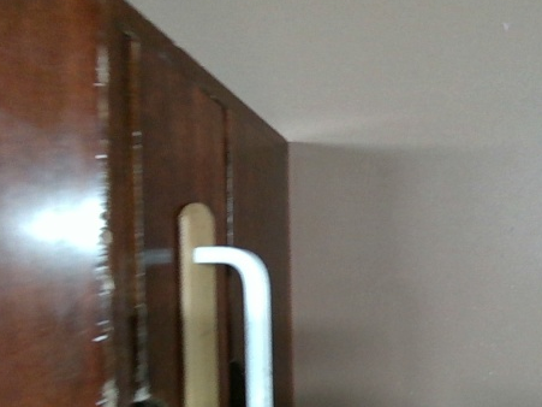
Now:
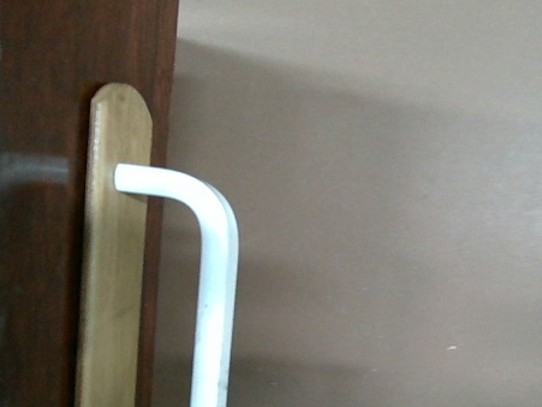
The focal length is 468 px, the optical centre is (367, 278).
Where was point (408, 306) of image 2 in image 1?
[511, 317]
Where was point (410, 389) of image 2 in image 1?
[523, 386]
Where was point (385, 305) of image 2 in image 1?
[492, 319]
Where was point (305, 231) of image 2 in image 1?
[421, 269]
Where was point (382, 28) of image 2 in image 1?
[460, 108]
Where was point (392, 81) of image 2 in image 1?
[473, 145]
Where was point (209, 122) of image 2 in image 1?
[339, 198]
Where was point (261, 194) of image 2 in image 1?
[384, 246]
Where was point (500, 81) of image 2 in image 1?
out of view
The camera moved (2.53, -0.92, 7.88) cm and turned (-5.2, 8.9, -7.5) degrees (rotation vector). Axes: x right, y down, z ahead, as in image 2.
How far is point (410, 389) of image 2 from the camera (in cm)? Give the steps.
Same point in image 1: (523, 386)
Lens distortion: small
With the camera's turn undone = (523, 386) rotated by (5.2, -8.9, 7.5) degrees = (432, 353)
Disparity in y = 353 - 389 = -36 px
Pixels from centre = 353 - 278 = 75 px
Depth = (focal length * move down - pixels from centre * move ahead) / disparity = (468 * (-0.92) - 75 * 7.88) / (-36) = (-430.56 - 591) / (-36) = -1021.56 / (-36) = 28.4 cm
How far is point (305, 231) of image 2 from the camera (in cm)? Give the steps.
Same point in image 1: (421, 269)
Lens distortion: small
With the camera's turn undone = (421, 269) rotated by (5.2, -8.9, 7.5) degrees = (352, 229)
Disparity in x = 352 - 305 = 47 px
Pixels from centre = 352 - 367 = -15 px
Depth = (focal length * move right - pixels from centre * move ahead) / disparity = (468 * 2.53 - (-15) * 7.88) / 47 = (1184.04 - (-118.2)) / 47 = 1302.24 / 47 = 27.7 cm
